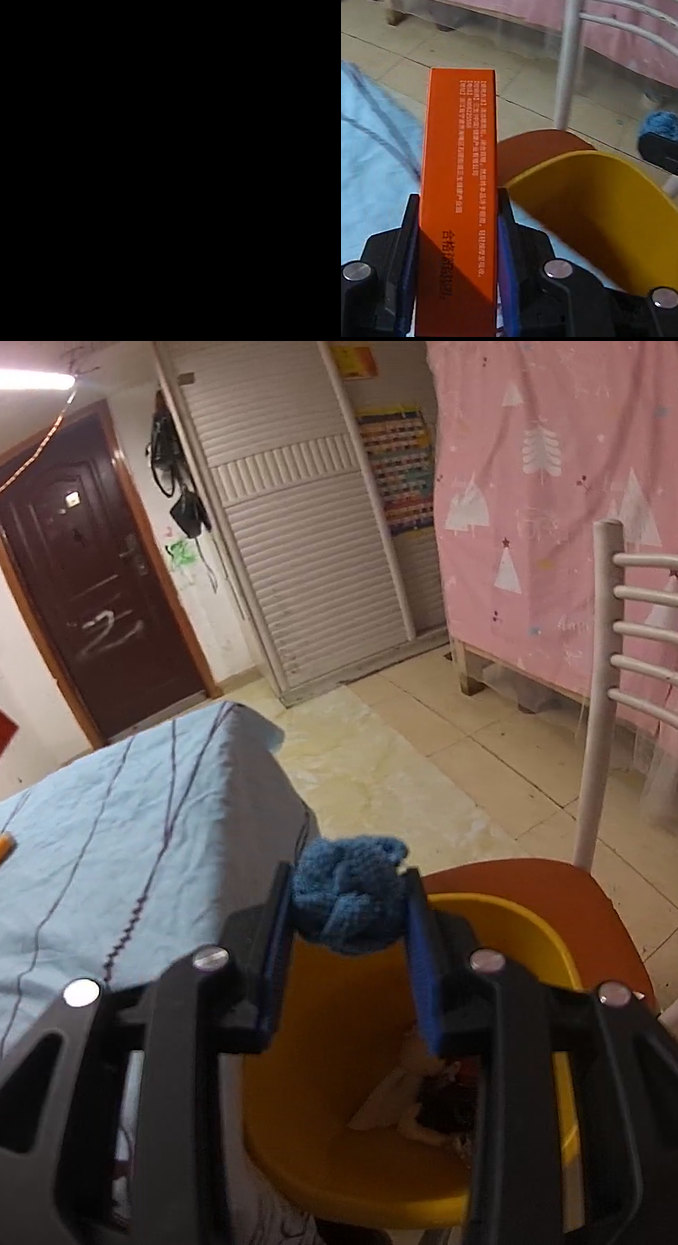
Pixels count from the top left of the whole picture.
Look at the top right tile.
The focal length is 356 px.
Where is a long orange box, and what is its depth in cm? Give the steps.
Location: (459, 185)
Edges: (420, 203), (497, 206)
Apparent span = sqrt((497 - 420)^2 + (206 - 203)^2) = 77 px
True span: about 2.3 cm
Distance = focal length * true span / apparent span = 356 * 2.3 / 77 = 10.6 cm
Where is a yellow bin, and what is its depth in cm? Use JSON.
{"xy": [646, 242], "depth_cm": 39.4}
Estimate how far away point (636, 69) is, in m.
1.114
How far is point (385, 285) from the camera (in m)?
0.076
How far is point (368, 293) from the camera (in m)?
0.073
